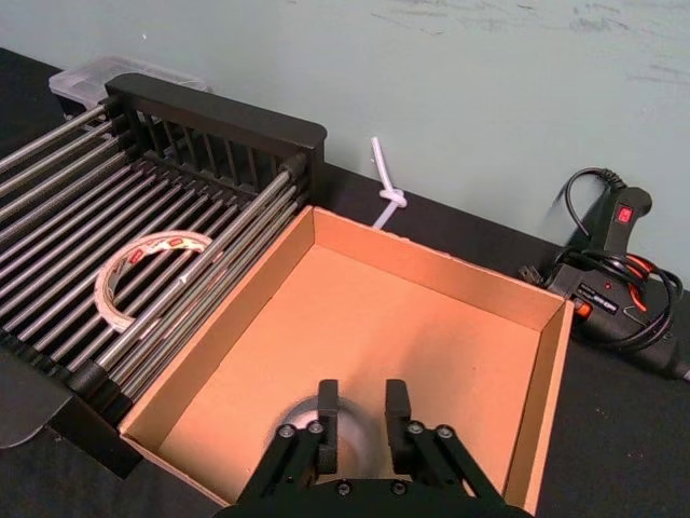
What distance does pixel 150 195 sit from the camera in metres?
0.384

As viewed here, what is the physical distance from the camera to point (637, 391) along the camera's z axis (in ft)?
0.888

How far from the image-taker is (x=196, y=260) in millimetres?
240

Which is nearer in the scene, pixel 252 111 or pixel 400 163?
pixel 252 111

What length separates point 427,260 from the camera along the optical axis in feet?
1.008

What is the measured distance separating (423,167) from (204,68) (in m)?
0.260

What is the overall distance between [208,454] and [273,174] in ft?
0.686

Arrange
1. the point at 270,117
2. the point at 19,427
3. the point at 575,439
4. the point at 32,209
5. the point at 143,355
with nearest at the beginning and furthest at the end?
the point at 19,427 < the point at 143,355 < the point at 575,439 < the point at 270,117 < the point at 32,209

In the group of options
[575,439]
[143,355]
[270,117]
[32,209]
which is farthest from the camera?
[32,209]

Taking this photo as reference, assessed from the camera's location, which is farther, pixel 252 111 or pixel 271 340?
pixel 252 111

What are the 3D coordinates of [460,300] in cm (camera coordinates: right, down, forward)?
(8.4, 2.6, 31.6)

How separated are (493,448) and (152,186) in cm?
35.9

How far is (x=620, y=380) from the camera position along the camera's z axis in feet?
0.905

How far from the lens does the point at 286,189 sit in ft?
1.003

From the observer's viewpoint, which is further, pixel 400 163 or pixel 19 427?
pixel 400 163

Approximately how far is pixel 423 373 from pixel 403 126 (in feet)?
0.699

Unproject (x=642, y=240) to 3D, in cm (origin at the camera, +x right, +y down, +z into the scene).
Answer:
(22.9, -2.0, 32.7)

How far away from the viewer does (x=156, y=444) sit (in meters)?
0.242

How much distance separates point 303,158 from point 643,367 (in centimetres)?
27.2

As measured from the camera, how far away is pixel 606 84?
0.892 feet

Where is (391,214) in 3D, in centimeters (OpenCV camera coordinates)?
(4.0, -4.6, 38.3)

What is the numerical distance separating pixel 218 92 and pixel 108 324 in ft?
0.935

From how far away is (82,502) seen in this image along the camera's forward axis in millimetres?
229
